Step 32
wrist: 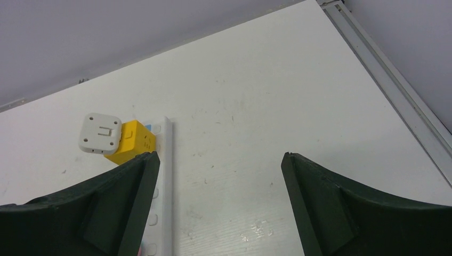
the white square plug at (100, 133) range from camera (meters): 0.35
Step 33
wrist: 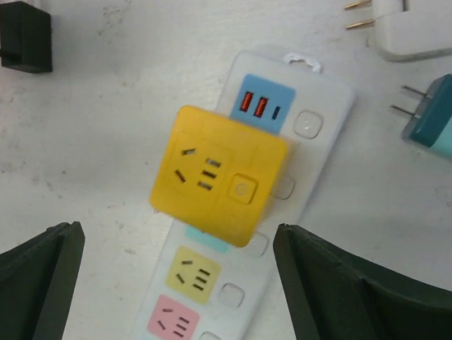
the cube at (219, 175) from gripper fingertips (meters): 0.04
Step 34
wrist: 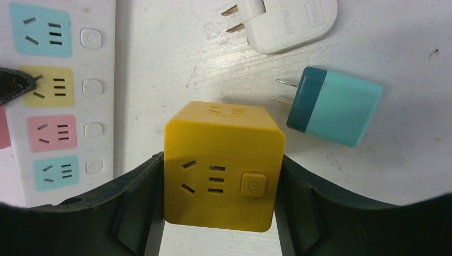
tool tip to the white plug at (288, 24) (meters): 0.09
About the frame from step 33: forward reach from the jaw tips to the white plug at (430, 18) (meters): 0.12
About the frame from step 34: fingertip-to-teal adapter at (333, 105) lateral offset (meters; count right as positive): 0.07
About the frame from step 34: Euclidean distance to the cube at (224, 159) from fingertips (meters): 0.04
